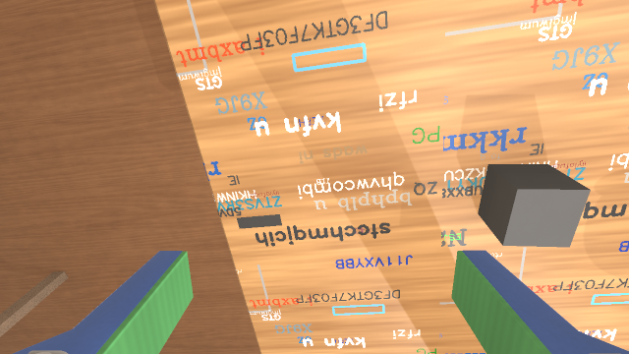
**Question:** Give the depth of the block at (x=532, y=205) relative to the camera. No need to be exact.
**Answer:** I'd estimate 18 cm.

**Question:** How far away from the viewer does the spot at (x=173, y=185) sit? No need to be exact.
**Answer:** 113 cm from the camera.

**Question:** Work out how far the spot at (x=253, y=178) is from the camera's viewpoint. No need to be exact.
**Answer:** It's about 23 cm away.

